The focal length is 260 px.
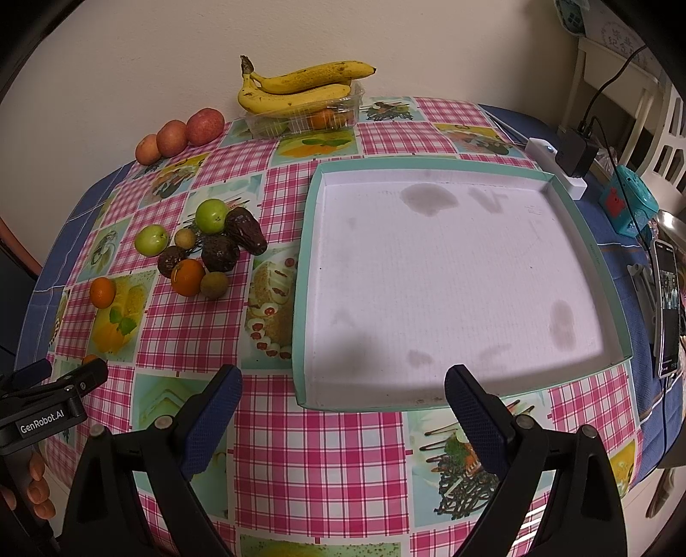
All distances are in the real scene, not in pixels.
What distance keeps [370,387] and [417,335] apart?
0.051 m

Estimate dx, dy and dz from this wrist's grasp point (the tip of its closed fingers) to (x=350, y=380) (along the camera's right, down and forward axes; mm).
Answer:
(5, 24, 48)

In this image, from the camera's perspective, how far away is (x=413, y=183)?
10.29 inches

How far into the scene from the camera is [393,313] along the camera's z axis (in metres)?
0.196

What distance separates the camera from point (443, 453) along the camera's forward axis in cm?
14.5

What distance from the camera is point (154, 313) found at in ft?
0.733

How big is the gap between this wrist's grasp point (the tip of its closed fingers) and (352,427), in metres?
0.063

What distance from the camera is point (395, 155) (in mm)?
285

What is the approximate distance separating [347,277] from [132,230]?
1.133 ft

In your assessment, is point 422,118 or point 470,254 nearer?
point 470,254

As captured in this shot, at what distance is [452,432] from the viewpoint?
0.499 ft

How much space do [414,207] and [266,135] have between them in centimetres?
26.0

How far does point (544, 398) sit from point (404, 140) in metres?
0.336

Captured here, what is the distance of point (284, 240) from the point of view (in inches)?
9.67

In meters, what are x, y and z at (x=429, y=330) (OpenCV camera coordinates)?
(0.065, 0.027, 0.186)

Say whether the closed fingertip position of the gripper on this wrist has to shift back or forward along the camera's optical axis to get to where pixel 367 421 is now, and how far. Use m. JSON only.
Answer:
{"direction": "forward", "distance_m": 0.034}

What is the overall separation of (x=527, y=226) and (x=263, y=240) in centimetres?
27.0

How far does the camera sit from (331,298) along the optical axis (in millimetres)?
208

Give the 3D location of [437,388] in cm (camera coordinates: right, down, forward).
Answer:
(6.7, 6.6, 16.7)

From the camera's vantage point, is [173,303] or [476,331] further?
[173,303]

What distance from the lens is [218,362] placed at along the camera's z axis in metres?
0.194

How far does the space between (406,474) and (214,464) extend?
0.459 feet

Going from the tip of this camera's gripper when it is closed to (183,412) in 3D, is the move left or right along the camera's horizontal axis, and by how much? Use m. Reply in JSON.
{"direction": "left", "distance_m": 0.054}

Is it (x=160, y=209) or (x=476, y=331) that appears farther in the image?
(x=160, y=209)

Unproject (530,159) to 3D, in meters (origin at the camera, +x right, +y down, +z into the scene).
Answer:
(0.275, -0.196, 0.272)

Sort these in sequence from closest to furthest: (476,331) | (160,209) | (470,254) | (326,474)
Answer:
(326,474), (476,331), (470,254), (160,209)

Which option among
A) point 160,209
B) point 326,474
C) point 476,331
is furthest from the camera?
point 160,209
